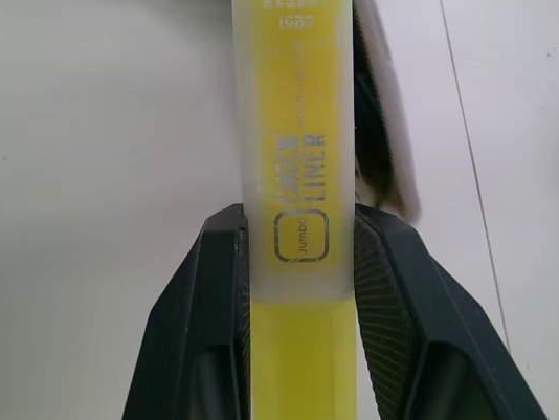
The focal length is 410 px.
Which one is more in the foreground, the spot at pixel x=206, y=314 or the spot at pixel x=229, y=211? Answer: the spot at pixel x=206, y=314
I'm trying to figure out if the spot at pixel x=252, y=288 or the spot at pixel x=430, y=9 is closer to the camera. Which? Answer: the spot at pixel x=252, y=288
Kindly provide the distance between the spot at pixel x=229, y=211 and the spot at pixel x=252, y=288. No need to be exact. Answer: 2 centimeters
I'd like the distance from the camera to the spot at pixel x=313, y=192. No need to be exact. Answer: 9 centimeters
Tell me how far it is between the spot at pixel x=313, y=192 and the spot at pixel x=206, y=314. No need to be exact. Answer: 4 centimeters
